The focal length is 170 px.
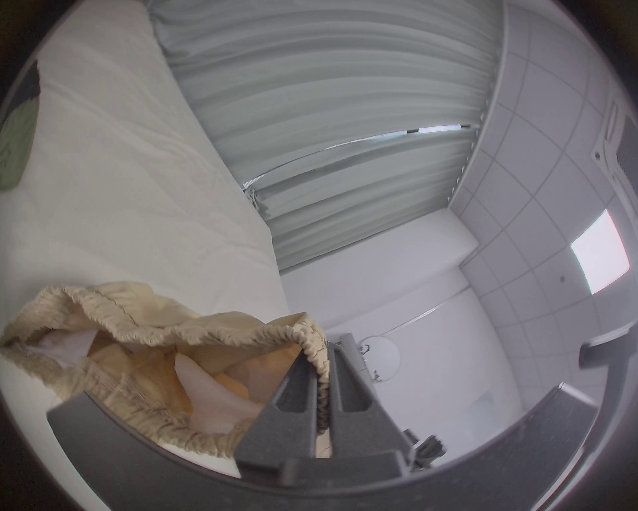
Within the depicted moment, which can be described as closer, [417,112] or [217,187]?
[217,187]

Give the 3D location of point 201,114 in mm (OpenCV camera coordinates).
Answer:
(-665, -807, 687)

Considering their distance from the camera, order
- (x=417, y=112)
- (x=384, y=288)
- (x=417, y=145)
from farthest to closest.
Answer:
(x=384, y=288), (x=417, y=145), (x=417, y=112)

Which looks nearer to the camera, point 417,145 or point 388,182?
point 417,145

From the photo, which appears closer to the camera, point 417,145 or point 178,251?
point 178,251

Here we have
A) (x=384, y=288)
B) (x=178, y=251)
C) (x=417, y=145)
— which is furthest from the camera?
(x=384, y=288)

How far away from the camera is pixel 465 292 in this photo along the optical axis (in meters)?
2.366

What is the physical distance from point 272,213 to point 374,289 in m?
1.498

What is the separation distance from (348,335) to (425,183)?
6.927ft

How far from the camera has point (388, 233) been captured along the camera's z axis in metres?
2.324

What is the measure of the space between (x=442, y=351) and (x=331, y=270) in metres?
2.151

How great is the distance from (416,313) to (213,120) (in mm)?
3203

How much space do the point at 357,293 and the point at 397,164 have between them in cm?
150.8

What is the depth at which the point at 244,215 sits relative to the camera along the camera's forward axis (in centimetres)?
103.6

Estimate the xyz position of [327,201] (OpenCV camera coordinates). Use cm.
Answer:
(8.5, -51.7, 158.7)

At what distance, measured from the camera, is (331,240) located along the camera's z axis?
2061 millimetres

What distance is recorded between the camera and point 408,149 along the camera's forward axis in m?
1.275

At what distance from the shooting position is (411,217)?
2.248 m

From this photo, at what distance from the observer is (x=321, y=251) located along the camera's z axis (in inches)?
85.17

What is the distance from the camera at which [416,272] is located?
2060 millimetres

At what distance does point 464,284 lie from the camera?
7.957 ft

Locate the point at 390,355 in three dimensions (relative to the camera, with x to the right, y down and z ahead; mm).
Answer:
(1073, 1480, 2239)

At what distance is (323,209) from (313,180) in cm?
38.5
